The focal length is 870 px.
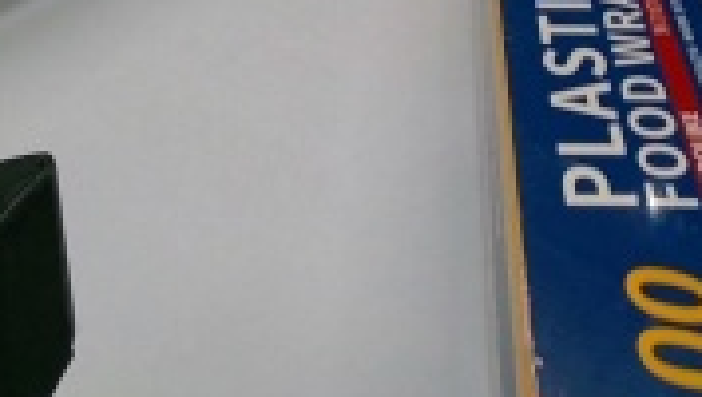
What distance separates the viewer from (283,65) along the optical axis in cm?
28.4

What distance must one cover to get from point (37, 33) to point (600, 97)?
20.5cm

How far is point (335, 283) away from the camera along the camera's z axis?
223 millimetres

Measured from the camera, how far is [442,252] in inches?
9.01

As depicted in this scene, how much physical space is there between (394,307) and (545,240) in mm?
68

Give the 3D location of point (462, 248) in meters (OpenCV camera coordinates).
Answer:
(0.030, 0.013, 0.229)

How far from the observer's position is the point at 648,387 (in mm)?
136

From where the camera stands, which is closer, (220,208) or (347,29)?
(220,208)

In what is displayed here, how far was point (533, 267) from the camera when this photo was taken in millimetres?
153

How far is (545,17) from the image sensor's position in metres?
0.204

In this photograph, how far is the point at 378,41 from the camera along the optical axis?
0.291 meters

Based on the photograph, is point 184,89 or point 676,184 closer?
point 676,184

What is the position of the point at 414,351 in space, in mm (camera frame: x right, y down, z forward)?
(15, 36, 209)

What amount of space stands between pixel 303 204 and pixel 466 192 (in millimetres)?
46

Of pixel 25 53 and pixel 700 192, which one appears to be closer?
pixel 700 192

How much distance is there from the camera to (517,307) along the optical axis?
15.2cm

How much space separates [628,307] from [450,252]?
8.6 cm

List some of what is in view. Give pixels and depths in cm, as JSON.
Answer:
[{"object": "plastic wrap box", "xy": [644, 224], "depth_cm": 15.8}]
